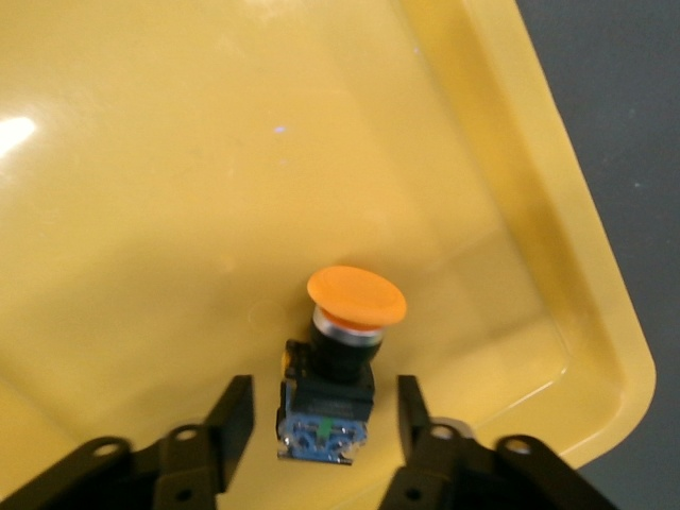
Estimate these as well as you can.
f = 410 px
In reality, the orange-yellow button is 0.037 m wide.
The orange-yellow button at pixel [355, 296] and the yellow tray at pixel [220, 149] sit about 0.075 m from each other.
